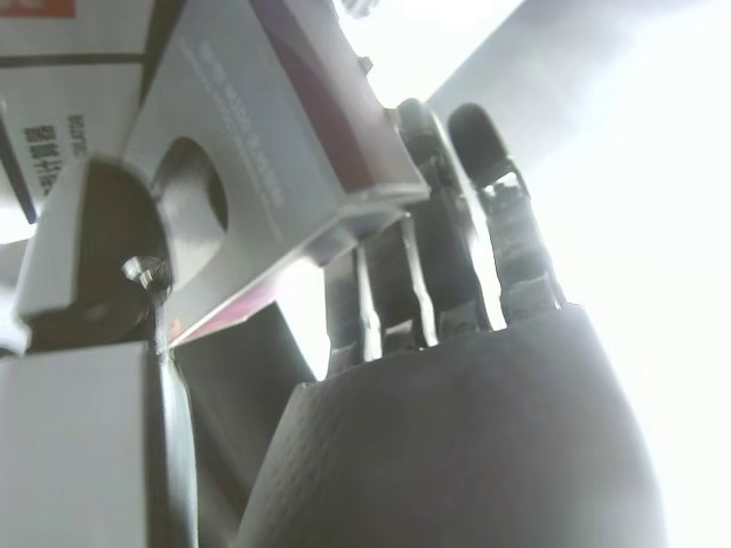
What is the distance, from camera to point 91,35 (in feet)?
0.29

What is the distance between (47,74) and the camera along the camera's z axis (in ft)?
0.30

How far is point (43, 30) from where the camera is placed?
0.265 feet
